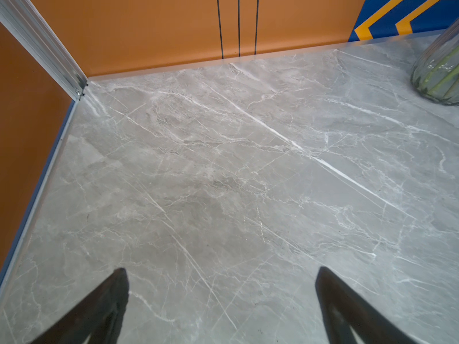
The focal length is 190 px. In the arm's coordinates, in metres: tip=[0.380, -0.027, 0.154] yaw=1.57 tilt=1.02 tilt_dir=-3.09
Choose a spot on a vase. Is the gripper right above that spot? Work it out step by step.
Vase: pixel (450, 86)
Going straight down, the gripper lands at: (234, 286)
Error right in the image ≈ 0.330 m
Error up in the image ≈ 0.238 m
Image right, in the arm's axes = (cos(yaw), sin(yaw)) = (cos(1.57), sin(1.57)) = (0.001, 1.000)
Image up, in the arm's axes = (-sin(yaw), cos(yaw)) = (-1.000, 0.001)
Move = error right × image right + error up × image up = 0.330 × (0.001, 1.000) + 0.238 × (-1.000, 0.001) = (-0.238, 0.330) m
Target = tip + move = (0.380, -0.027) + (-0.238, 0.330) = (0.142, 0.303) m
Length of the move = √((-0.238)² + 0.330²) = 0.407 m
Lined up (within 0.02 m)? 0.407 ≥ 0.02, so no
